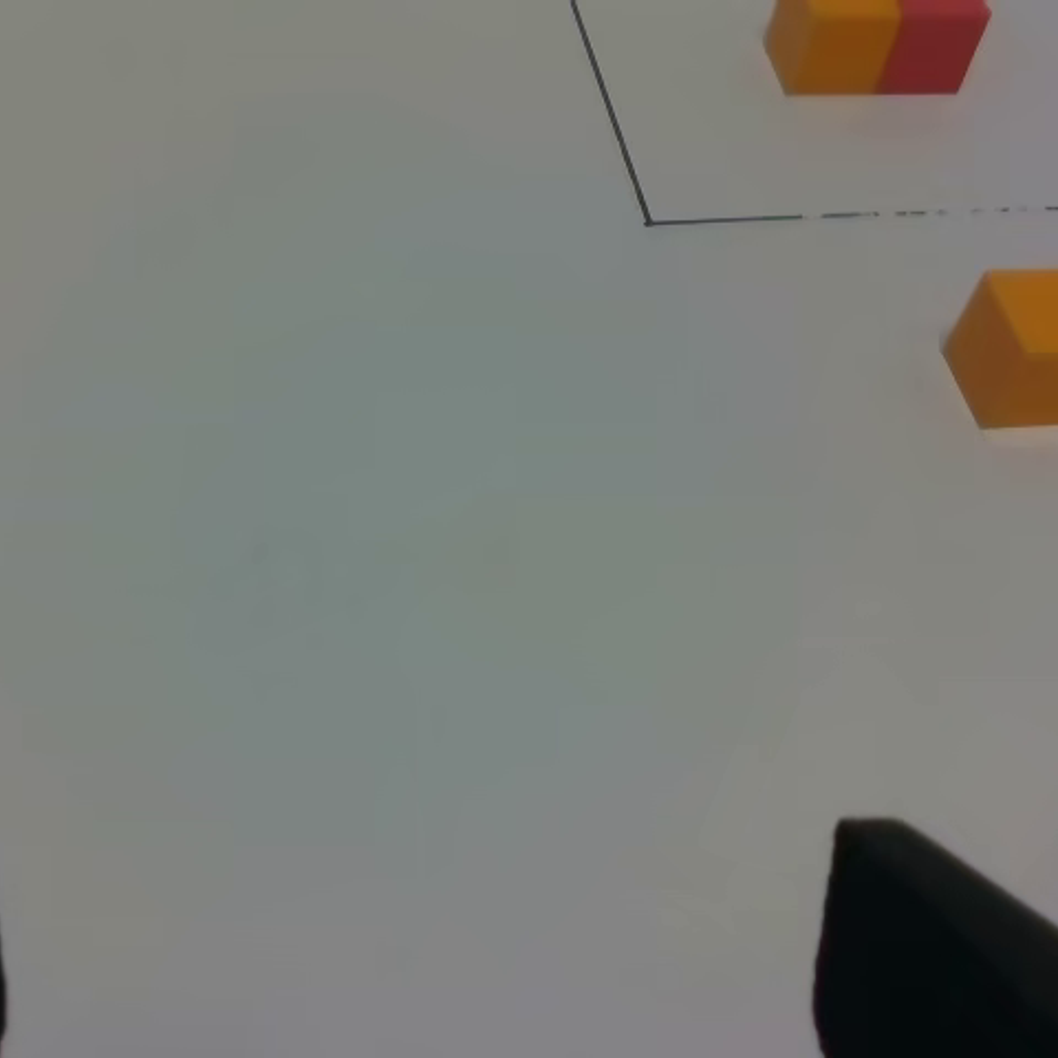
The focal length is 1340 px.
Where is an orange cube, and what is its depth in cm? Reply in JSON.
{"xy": [1015, 347], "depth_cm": 43.9}
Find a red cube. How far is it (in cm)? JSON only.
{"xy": [940, 31], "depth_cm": 55.4}
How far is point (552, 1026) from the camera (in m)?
0.331
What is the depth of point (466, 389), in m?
0.463
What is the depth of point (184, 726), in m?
0.380
